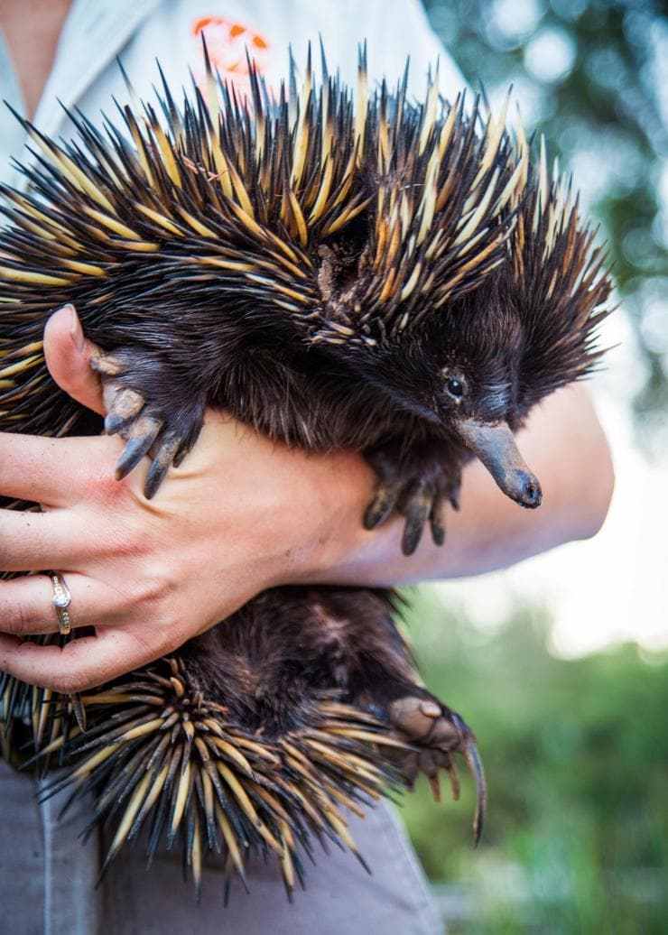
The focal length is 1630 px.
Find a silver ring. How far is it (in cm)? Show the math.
Pixel: (61, 603)
Edge pixels: (56, 571), (66, 635)
Size in pixels = √((66 - 56)² + (635 - 571)²) = 65 px
Actual size ≈ 2.0 cm
Depth = focal length × actual size / size in pixels = 1630 × 2.0 / 65 = 50.2 cm
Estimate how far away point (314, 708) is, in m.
0.561
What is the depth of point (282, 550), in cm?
55.1
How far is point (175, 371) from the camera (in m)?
0.522
